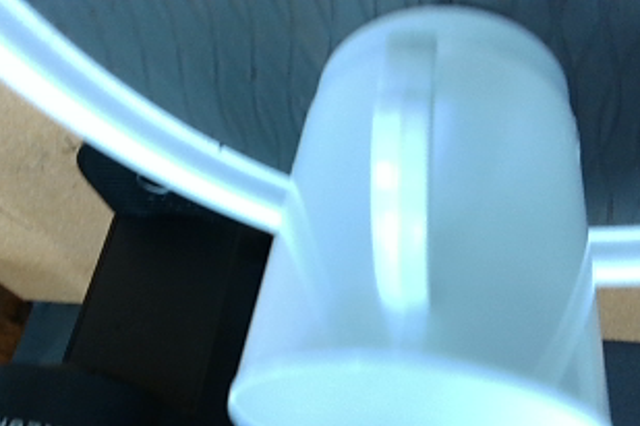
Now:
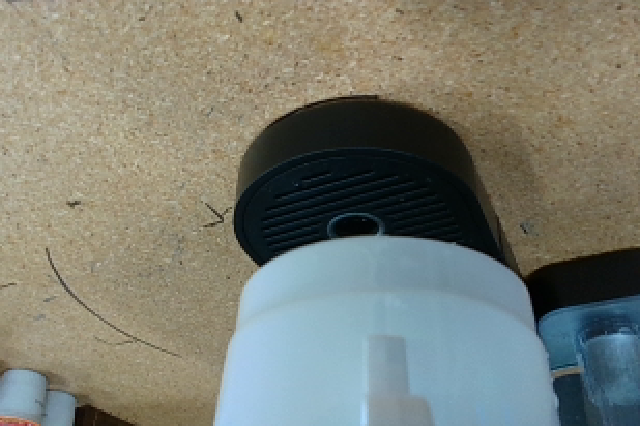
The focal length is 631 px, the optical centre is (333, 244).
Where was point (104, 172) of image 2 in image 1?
[0, 102]
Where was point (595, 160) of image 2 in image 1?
hidden
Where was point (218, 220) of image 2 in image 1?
[71, 149]
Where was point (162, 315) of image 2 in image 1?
[23, 198]
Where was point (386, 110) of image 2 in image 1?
hidden
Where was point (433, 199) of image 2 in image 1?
hidden
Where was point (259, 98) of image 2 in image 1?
hidden
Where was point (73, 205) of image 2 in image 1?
out of view
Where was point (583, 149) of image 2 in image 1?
hidden
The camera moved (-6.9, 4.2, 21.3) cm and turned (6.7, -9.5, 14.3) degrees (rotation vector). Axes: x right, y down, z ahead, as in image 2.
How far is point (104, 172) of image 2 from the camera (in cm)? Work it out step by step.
Match in image 1: (0, 102)
Lens distortion: small
Without the rotation = (0, 102) rotated by (-6.7, 9.5, -14.3) degrees = (113, 251)
Parallax in y = 251 - 172 = 79 px
Pixels from centre = 251 - 244 = 7 px
Depth = (focal length · move down - pixels from centre · move ahead) / parallax = (631 · 4.2 - 7 · 21.3) / 79 = (2650.2 - 149.1) / 79 = 2501.1 / 79 = 31.7 cm
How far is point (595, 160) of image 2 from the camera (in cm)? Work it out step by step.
Match in image 1: hidden, so can't triangulate
Depth by eye ≈ 30.5 cm
